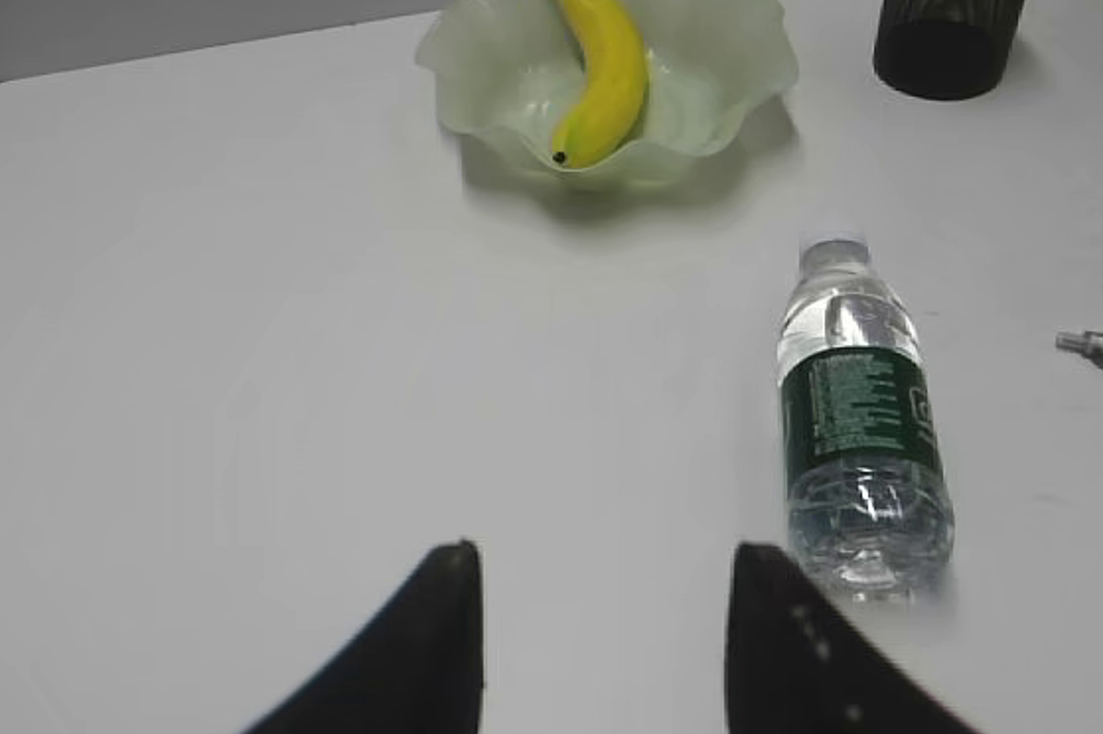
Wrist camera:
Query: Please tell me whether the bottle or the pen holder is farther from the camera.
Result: My answer is the pen holder.
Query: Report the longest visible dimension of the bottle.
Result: About 0.162 meters.
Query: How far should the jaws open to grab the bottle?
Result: Around 0.056 meters across.
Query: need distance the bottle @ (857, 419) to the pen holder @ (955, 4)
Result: Close to 0.298 meters.
